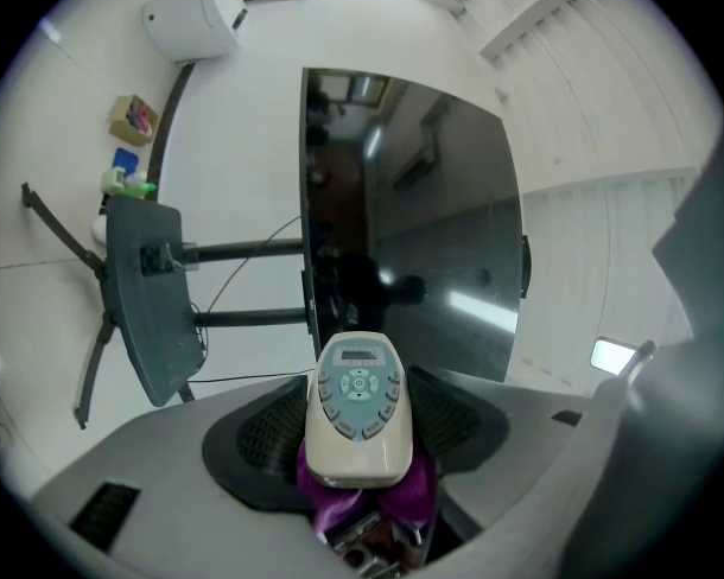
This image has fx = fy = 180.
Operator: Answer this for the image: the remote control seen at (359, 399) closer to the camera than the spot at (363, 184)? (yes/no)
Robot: Yes.
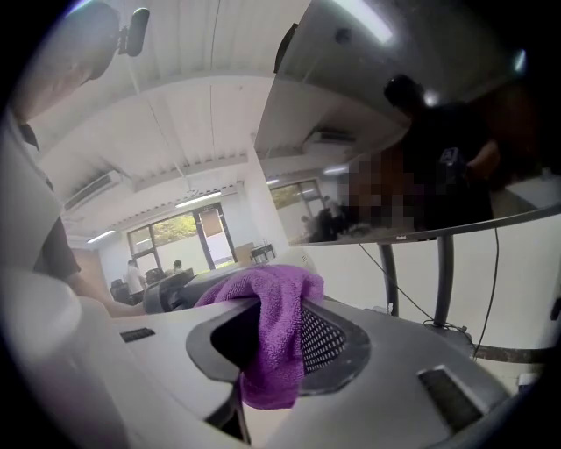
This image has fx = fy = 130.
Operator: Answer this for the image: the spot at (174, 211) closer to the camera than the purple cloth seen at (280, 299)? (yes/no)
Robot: No.
